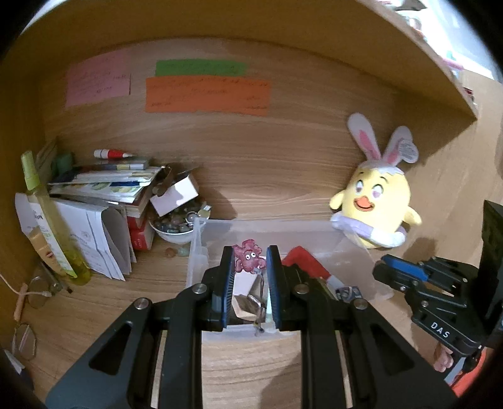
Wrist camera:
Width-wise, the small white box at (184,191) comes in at 3.3 centimeters.
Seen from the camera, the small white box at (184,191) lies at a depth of 27.9 centimeters.
